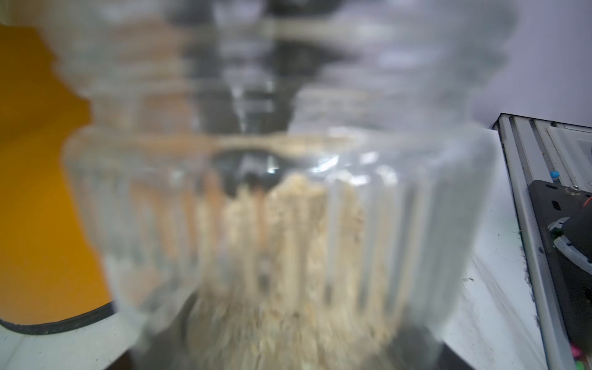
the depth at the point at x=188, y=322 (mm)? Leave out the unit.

52

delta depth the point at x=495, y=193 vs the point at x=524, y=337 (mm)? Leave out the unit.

111

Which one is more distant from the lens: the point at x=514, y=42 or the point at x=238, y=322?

point at x=514, y=42

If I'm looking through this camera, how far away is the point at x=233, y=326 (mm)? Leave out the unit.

72

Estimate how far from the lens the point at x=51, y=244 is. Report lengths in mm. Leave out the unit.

138

